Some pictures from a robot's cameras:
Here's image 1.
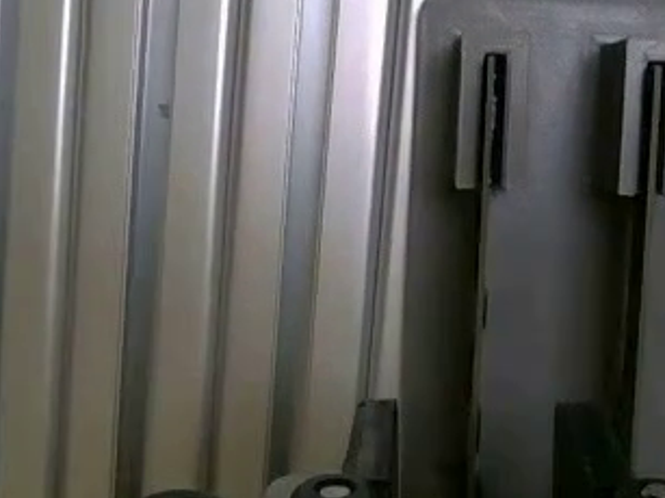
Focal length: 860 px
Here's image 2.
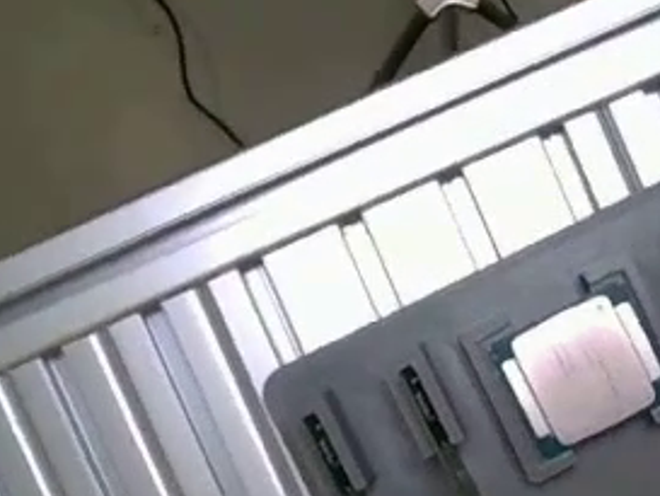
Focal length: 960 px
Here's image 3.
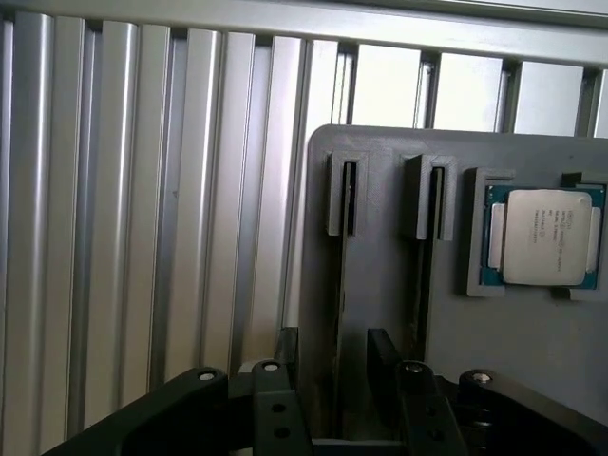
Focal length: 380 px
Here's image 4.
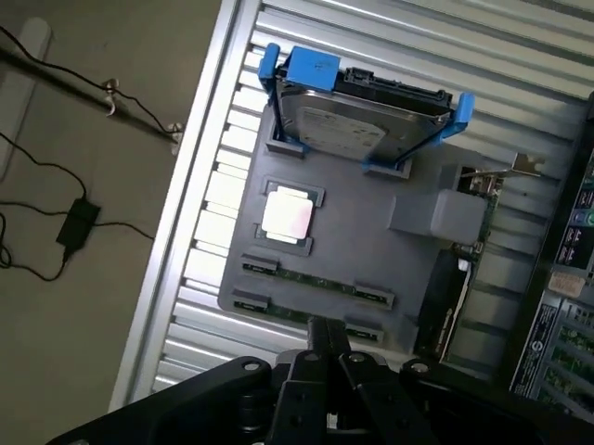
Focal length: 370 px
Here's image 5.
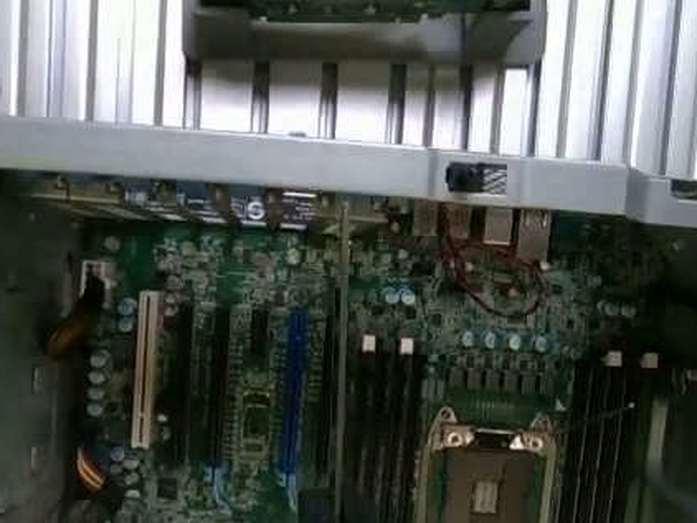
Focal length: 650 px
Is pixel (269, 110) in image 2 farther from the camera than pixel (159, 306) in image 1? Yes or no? yes
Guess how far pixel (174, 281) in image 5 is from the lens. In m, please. roughly 0.354 metres
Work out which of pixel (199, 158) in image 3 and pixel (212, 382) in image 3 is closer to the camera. pixel (212, 382) in image 3
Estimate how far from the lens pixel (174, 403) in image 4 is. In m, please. roughly 0.085 metres
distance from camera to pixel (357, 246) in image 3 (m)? roughly 0.175 metres
